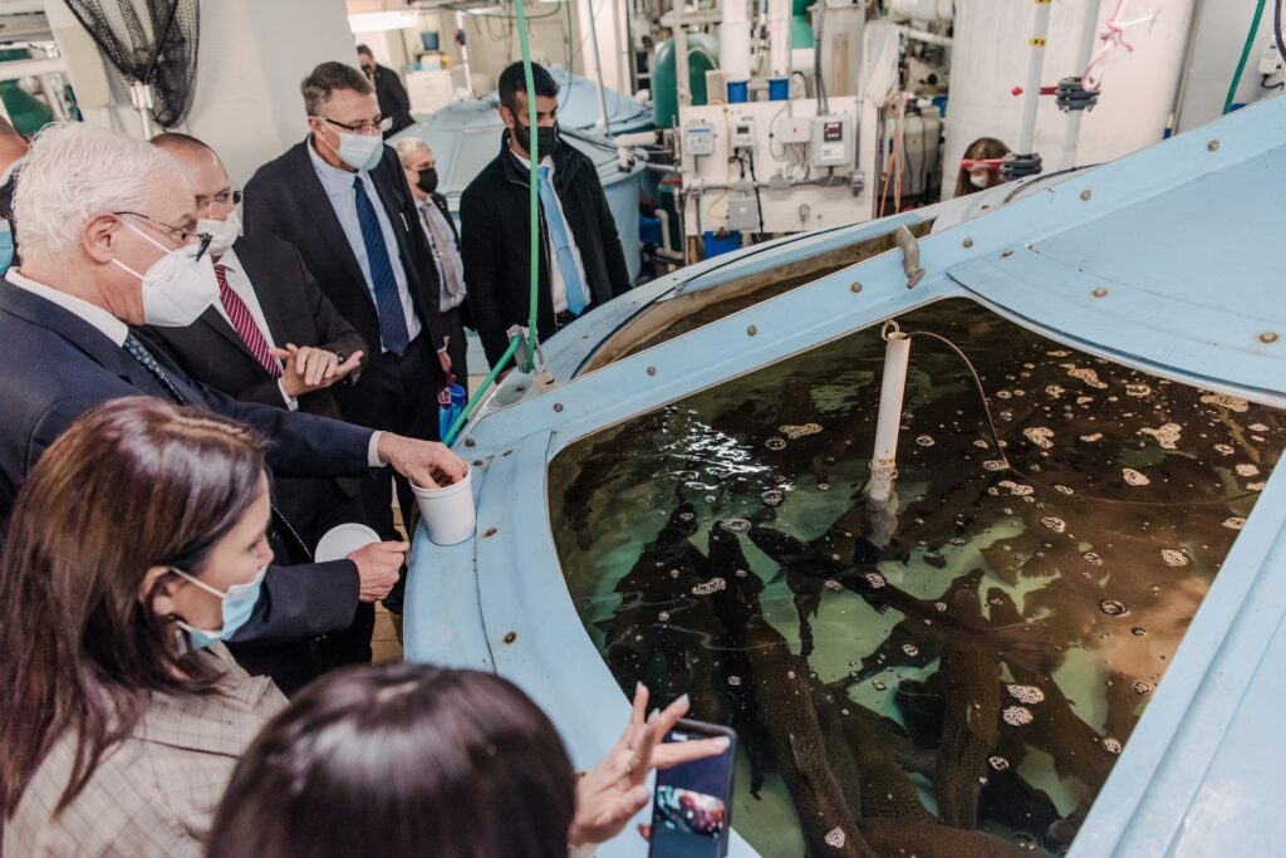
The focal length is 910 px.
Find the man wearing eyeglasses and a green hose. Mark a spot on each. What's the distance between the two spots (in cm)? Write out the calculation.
Man wearing eyeglasses: pixel (273, 371), depth ≈ 184.8 cm
Green hose: pixel (481, 391), depth ≈ 198.4 cm
Offset across the image ≈ 40.2 cm
Depth offset = 198.4 - 184.8 = 13.6 cm
Straight-line distance = √(offset across the image² + depth offset²) = √(40.2² + 13.6²) = 42.4 cm
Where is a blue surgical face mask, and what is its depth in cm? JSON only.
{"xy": [230, 607], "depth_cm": 105.1}
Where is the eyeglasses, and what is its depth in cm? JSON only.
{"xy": [175, 231], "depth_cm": 135.7}
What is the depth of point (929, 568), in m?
1.773
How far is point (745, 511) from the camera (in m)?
1.929
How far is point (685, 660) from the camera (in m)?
1.589
